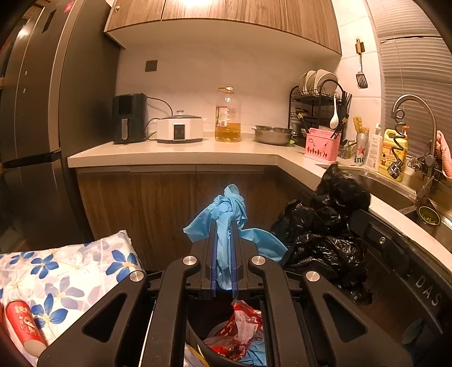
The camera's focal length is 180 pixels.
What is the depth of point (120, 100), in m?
0.804
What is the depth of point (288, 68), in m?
1.074
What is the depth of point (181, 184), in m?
0.718
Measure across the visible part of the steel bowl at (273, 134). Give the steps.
Real size ~ 23.8 cm
Edges: (254, 133), (291, 138)
Size in the image = sqrt((291 - 254)**2 + (138 - 133)**2) = 37 px
